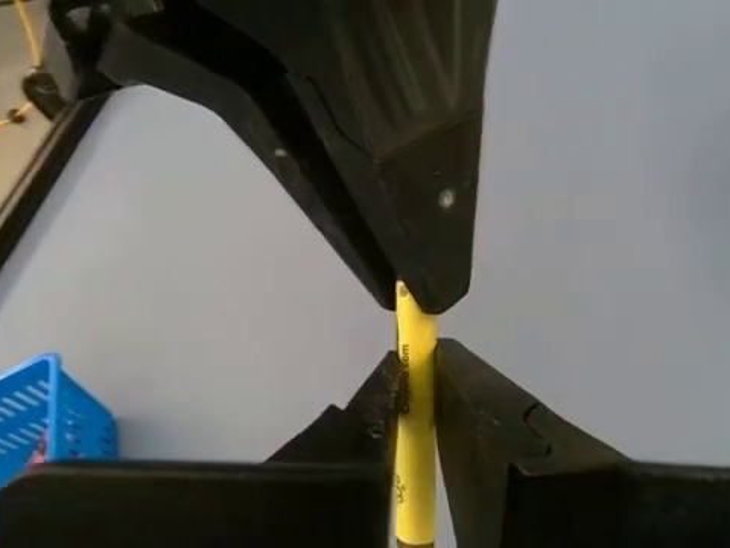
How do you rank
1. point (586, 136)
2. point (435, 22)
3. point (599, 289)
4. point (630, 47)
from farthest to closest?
1. point (630, 47)
2. point (586, 136)
3. point (599, 289)
4. point (435, 22)

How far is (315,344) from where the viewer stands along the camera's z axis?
261 millimetres

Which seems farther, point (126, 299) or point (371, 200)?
point (126, 299)

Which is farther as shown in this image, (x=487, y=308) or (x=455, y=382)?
(x=487, y=308)

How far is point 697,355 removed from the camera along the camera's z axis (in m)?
0.209

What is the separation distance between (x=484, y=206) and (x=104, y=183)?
11.60 inches

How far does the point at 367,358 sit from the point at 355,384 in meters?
0.014

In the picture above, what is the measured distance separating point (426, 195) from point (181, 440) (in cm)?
22.1

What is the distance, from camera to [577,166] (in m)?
0.272

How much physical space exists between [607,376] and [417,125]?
0.176 metres

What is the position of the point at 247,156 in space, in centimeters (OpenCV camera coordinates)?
(-8.5, -8.4, 35.1)

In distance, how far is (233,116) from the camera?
103 mm

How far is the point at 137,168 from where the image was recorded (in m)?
0.381

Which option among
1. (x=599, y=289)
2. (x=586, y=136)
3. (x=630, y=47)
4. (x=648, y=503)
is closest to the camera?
(x=648, y=503)

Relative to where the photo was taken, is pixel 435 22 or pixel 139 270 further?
pixel 139 270

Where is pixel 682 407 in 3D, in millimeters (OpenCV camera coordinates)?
(129, 54, 201)

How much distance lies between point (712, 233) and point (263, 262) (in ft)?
0.769

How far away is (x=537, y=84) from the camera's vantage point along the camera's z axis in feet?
1.013

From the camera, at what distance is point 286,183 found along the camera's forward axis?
106 millimetres

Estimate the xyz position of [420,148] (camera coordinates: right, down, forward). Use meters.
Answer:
(0.010, -0.022, 0.086)

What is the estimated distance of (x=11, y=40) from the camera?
2.601 m

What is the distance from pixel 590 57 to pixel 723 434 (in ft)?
0.750

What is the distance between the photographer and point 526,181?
276mm
